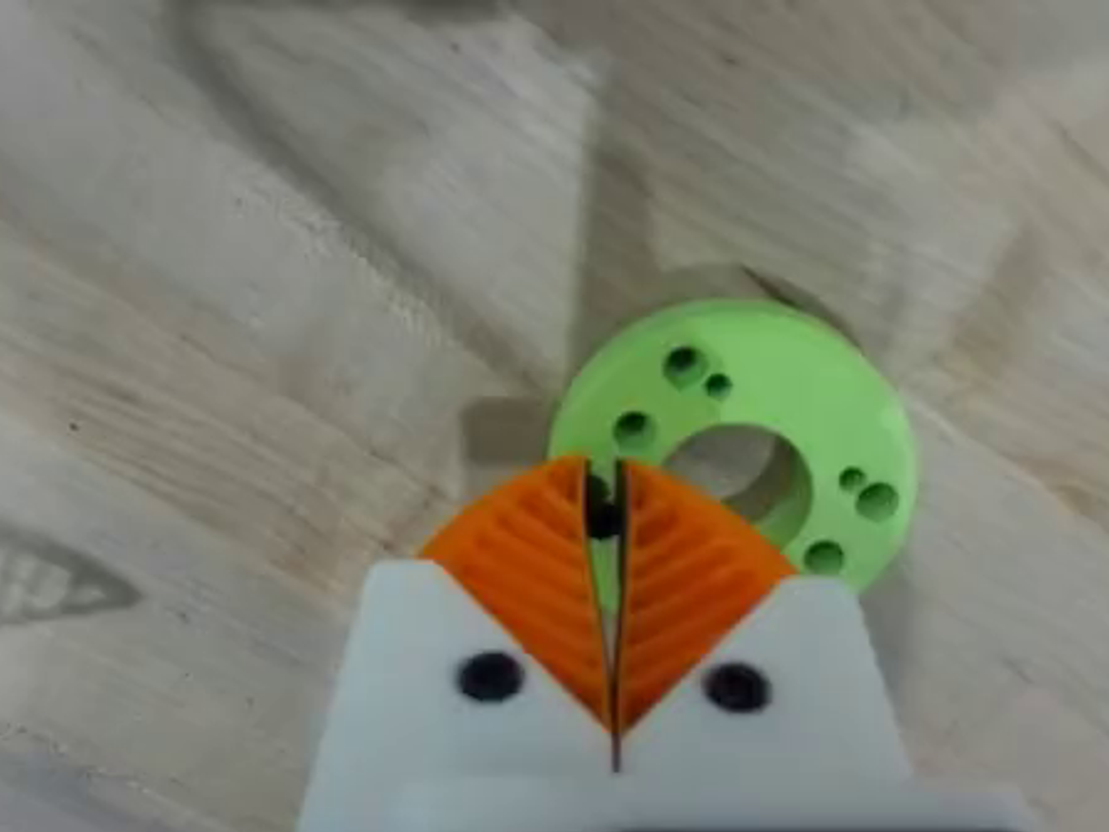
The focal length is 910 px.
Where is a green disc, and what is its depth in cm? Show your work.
Location: (721, 362)
Opposite edges: (602, 349), (915, 492)
Size in pixels = sqrt((915 - 602)**2 + (492 - 349)**2) = 344 px
Real size ~ 8.1 cm
Distance = focal length * real size / size in pixels = 910 * 8.1 / 344 = 21.4 cm
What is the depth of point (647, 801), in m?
0.110
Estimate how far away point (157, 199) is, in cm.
20.7
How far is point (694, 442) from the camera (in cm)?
22.8
